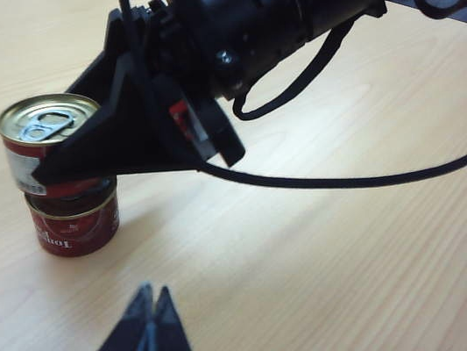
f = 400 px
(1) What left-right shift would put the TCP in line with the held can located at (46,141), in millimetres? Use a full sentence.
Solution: Measured sideways from the fingers, the position of the held can located at (46,141) is 66 millimetres to the left.
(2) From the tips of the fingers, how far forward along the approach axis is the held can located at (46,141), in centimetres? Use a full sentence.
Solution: In the pointing direction, the distance still to close between the jaws and the held can located at (46,141) is 11.0 centimetres.
